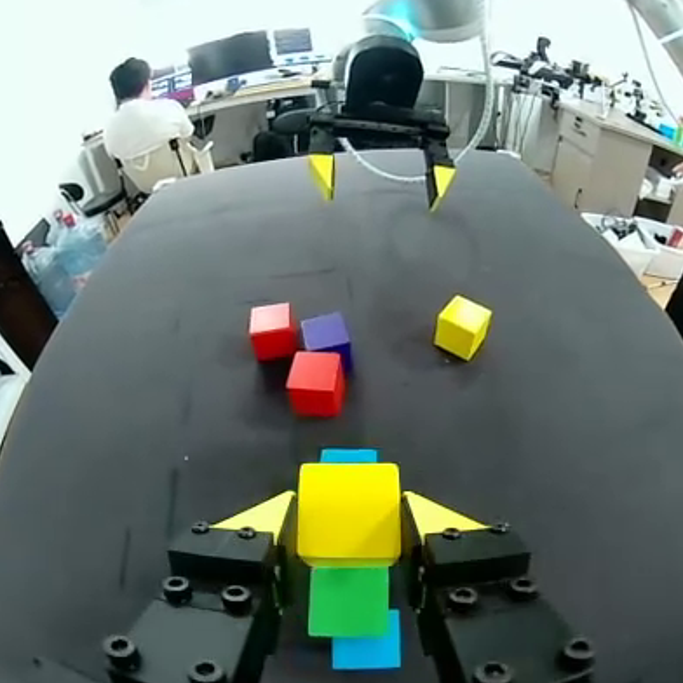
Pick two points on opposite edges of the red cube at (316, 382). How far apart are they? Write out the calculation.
Real size ≈ 4.1 cm
Opposite edges: (316, 352), (316, 415)
Size in the image = 415 - 352 = 63 px
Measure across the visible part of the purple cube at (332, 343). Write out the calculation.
Real size ≈ 2.9 cm
Opposite edges: (307, 350), (349, 340)
Size in the image = sqrt((349 - 307)^2 + (350 - 340)^2) = 43 px
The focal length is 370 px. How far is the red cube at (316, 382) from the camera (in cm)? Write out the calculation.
Depth = focal length * real size / size in the image = 370 * 4.1 / 63 = 24.1 cm
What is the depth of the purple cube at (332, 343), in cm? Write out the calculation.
Depth = focal length * real size / size in the image = 370 * 2.9 / 43 = 25.0 cm
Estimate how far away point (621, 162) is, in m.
1.268
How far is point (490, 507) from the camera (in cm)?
19.2
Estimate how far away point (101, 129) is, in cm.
179.9
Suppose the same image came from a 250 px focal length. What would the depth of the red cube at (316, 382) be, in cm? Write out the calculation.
Depth = focal length * real size / size in the image = 250 * 4.1 / 63 = 16.3 cm
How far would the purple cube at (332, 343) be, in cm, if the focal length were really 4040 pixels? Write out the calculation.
Depth = focal length * real size / size in the image = 4040 * 2.9 / 43 = 272.5 cm
